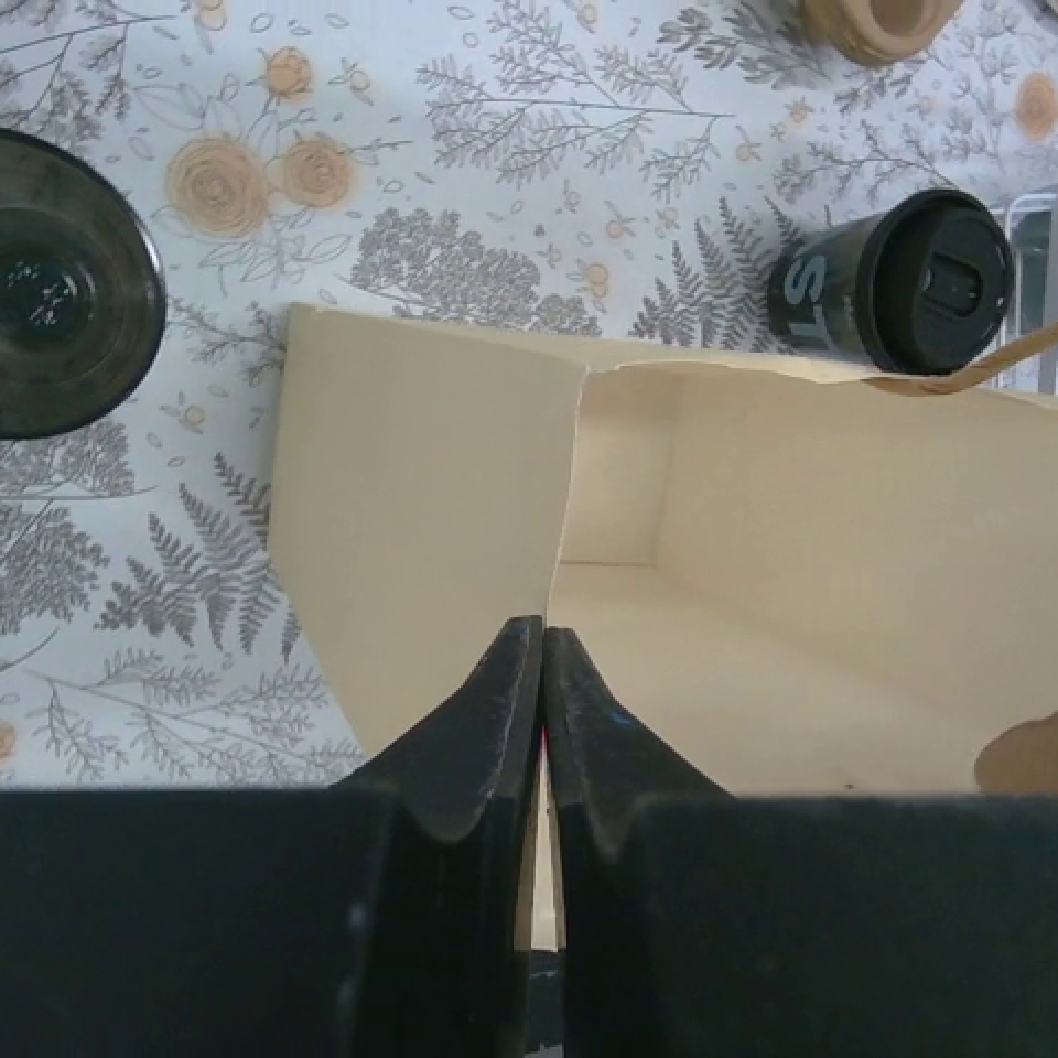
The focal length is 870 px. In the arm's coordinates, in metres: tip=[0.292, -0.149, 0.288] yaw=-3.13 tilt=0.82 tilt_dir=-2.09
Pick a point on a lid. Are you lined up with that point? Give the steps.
Lid: at (9, 270)
Where the gripper would land if it went straight down: (320, 508)
Offset right in the picture: about -0.088 m
Offset up in the picture: about 0.082 m
Picture right, in the arm's axes = (cos(yaw), sin(yaw)) = (cos(-3.13), sin(-3.13)) = (-1.000, -0.012)
Picture up, in the arm's axes = (-sin(yaw), cos(yaw)) = (0.012, -1.000)
Move = offset right * picture right + offset up * picture up = -0.088 * (-1.000, -0.012) + 0.082 * (0.012, -1.000) = (0.089, -0.081) m
New position = tip + move = (0.292, -0.149) + (0.089, -0.081) = (0.381, -0.230) m
Distance to move = sqrt(0.089^2 + (-0.081)^2) = 0.120 m
Lined up (within 0.02 m)? 0.120 >= 0.02, so no
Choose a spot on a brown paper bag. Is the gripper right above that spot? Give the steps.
Brown paper bag: at (834, 578)
Where the gripper would land if it went straight down: (320, 508)
Offset right in the picture: about 0.188 m
Offset up in the picture: about -0.035 m
Picture right, in the arm's axes = (cos(yaw), sin(yaw)) = (cos(-3.13), sin(-3.13)) = (-1.000, -0.012)
Picture up, in the arm's axes = (-sin(yaw), cos(yaw)) = (0.012, -1.000)
Move = offset right * picture right + offset up * picture up = 0.188 * (-1.000, -0.012) + (-0.035) * (0.012, -1.000) = (-0.188, 0.033) m
New position = tip + move = (0.292, -0.149) + (-0.188, 0.033) = (0.104, -0.116) m
Distance to move = sqrt((-0.188)^2 + 0.033^2) = 0.191 m
Lined up (within 0.02 m)? 0.191 >= 0.02, so no
